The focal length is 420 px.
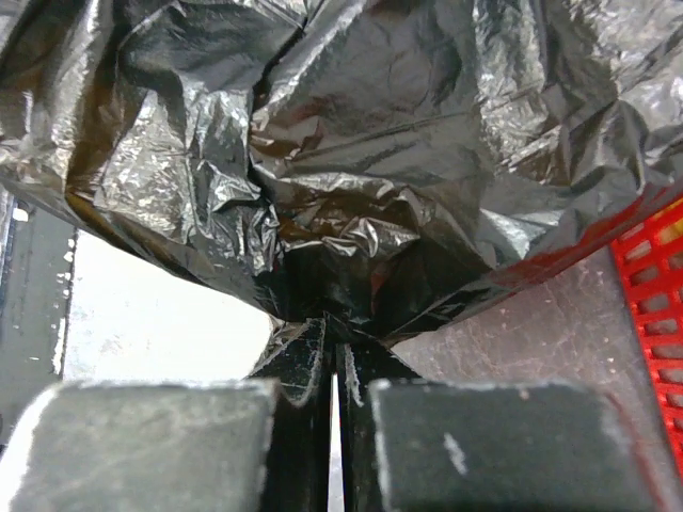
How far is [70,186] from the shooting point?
0.312 ft

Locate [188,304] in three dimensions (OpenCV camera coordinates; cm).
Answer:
(-12.0, 3.7, 33.0)

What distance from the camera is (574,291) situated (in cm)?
29.9

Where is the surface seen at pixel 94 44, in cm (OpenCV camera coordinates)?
(-5.7, -4.9, 9.6)

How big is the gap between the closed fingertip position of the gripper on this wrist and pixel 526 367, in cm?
20.4

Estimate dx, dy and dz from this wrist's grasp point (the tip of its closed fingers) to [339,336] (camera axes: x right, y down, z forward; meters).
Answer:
(0.002, 0.003, -0.042)

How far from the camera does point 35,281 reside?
0.350 meters

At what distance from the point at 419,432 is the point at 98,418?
25mm

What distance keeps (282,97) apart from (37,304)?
14.03 inches

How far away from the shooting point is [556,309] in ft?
0.979

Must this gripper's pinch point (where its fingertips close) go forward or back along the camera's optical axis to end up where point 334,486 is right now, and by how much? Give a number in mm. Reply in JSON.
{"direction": "back", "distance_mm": 50}

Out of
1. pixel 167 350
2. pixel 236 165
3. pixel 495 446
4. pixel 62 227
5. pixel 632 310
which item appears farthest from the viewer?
pixel 62 227

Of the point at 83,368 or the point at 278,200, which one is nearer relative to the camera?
the point at 278,200

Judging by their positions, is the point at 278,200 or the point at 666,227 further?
the point at 666,227

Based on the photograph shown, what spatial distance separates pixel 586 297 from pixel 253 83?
0.292 metres

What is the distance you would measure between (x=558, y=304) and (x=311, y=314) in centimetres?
24.8

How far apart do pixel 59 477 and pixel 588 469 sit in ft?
0.125

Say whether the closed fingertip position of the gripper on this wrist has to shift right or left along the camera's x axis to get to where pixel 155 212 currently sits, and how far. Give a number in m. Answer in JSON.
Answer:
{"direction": "left", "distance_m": 0.040}

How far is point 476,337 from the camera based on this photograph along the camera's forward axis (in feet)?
0.985

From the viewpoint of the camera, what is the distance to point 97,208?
96 mm

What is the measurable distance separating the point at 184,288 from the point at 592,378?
1.012ft

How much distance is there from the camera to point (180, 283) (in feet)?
1.100

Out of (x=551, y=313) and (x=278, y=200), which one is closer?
(x=278, y=200)

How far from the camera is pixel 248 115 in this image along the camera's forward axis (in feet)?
0.296

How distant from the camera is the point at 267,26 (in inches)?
3.77

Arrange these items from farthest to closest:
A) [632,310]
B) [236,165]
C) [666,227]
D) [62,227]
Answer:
[62,227] → [632,310] → [666,227] → [236,165]

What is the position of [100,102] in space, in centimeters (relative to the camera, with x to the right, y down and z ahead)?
(-5.6, -3.6, 9.7)
